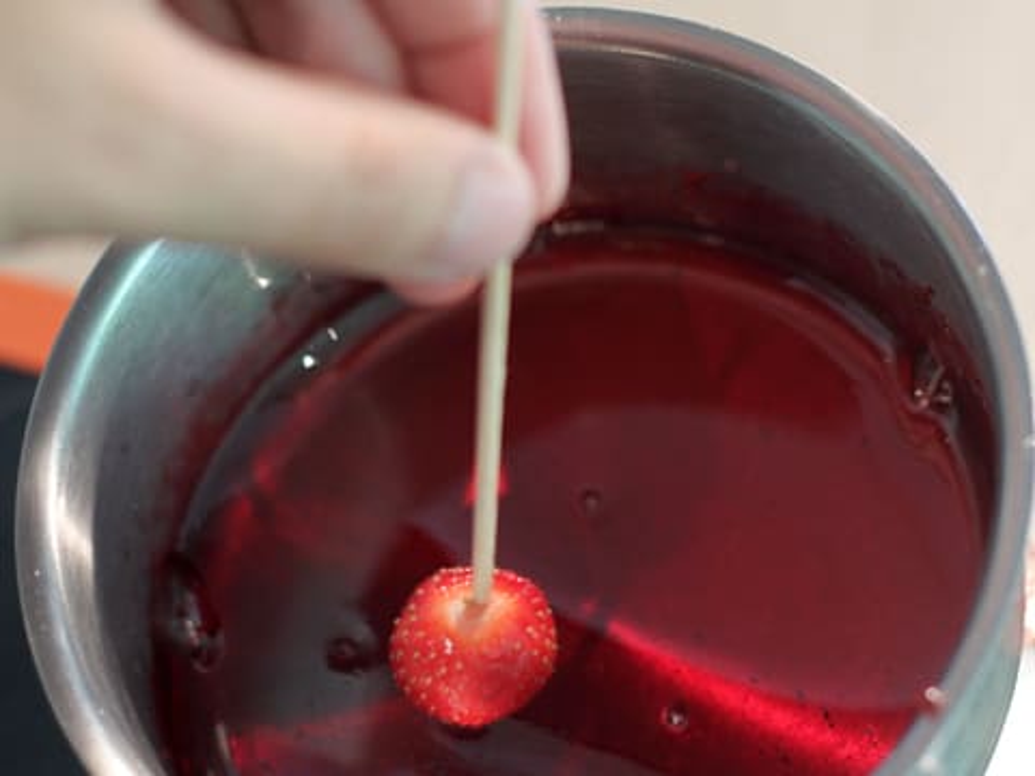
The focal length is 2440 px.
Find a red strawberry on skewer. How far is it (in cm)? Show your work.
Location: (473, 647)
Endpoints: (393, 669), (555, 626)
Apparent size = sqrt((555 - 393)^2 + (669 - 626)^2) = 168 px
Actual size ≈ 2.7 cm
Distance = focal length * actual size / apparent size = 2440 * 2.7 / 168 = 39.2 cm
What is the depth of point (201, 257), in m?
0.42
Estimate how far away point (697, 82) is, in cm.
40.8
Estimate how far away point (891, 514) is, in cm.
41.7
